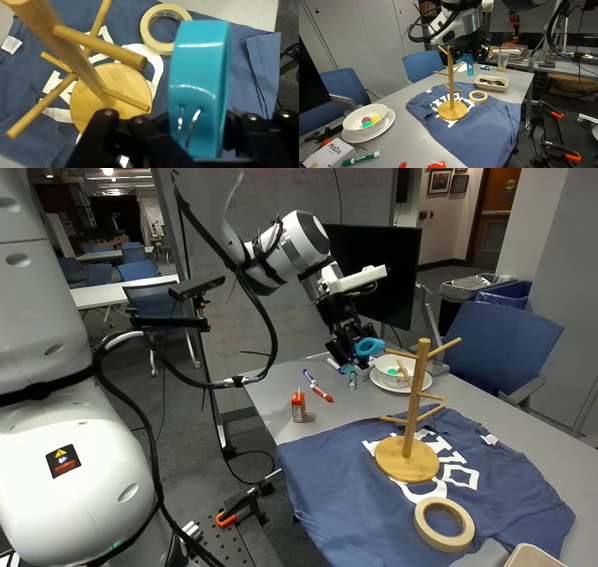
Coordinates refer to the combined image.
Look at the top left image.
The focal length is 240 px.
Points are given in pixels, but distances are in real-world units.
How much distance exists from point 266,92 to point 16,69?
0.508 metres

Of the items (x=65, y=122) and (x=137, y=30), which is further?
(x=137, y=30)

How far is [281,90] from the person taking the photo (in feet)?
4.110

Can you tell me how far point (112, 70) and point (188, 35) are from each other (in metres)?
0.345

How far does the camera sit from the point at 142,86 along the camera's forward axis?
1.499 feet

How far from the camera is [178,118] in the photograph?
125 mm

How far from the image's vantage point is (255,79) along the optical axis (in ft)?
1.563

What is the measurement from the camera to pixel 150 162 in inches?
4.03

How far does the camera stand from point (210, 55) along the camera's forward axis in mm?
126

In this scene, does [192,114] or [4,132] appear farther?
[4,132]

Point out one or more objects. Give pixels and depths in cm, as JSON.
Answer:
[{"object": "stand", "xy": [48, 28], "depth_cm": 16.6}, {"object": "white tape", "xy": [162, 47], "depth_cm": 47.4}, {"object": "blue clip", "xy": [199, 72], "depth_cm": 12.6}]

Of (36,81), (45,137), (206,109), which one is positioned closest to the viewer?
(206,109)

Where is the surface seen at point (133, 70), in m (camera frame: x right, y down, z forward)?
(-0.032, -0.026, 0.467)

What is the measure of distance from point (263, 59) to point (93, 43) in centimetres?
42.3

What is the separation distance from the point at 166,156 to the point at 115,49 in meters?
0.074

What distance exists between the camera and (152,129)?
115mm

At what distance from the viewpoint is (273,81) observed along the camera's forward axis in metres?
0.476

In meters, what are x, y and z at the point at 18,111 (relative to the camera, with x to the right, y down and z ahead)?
(-0.254, 0.053, 0.456)
